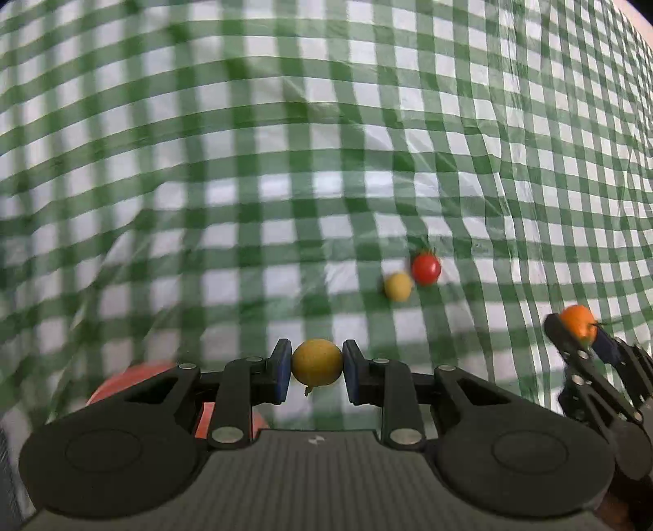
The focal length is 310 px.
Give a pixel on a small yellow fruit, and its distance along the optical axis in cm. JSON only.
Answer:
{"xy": [316, 362], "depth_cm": 12.3}

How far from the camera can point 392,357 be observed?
274 millimetres

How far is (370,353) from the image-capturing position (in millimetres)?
275

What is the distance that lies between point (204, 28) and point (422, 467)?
1.273 feet

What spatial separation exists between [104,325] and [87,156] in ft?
0.670

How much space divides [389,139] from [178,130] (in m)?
0.248

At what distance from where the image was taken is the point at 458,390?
7.7 centimetres

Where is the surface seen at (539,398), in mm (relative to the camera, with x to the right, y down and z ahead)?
(253, 144, 255)

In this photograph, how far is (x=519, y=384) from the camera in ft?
0.868

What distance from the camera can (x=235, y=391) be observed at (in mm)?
78

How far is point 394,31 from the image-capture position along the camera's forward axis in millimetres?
284

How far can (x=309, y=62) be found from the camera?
11.09 inches

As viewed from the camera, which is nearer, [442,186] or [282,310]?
[282,310]

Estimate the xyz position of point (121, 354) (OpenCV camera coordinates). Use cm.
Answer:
(-19.5, 8.1, 24.5)

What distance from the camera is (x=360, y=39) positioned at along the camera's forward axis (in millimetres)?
283

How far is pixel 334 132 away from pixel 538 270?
12.57 inches

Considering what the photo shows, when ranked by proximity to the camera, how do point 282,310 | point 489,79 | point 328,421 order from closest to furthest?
point 328,421 → point 282,310 → point 489,79

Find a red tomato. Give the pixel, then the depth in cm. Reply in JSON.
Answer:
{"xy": [425, 268], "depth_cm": 29.9}
